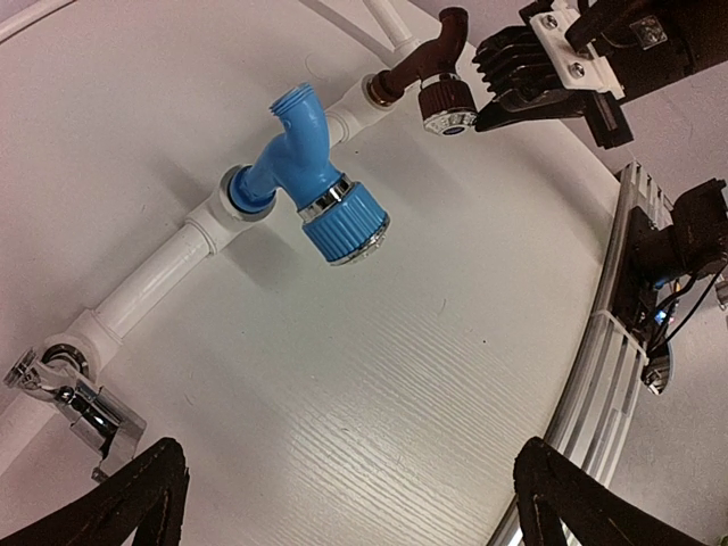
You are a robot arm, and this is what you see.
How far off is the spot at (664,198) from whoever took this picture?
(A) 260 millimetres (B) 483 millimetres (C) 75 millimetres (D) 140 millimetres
B
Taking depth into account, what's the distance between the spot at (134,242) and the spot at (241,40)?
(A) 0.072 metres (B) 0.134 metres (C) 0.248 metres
C
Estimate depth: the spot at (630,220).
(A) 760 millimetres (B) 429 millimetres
B
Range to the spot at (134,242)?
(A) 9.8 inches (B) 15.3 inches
A
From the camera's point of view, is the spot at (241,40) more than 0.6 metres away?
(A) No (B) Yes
A
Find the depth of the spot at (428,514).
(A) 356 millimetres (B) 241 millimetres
B
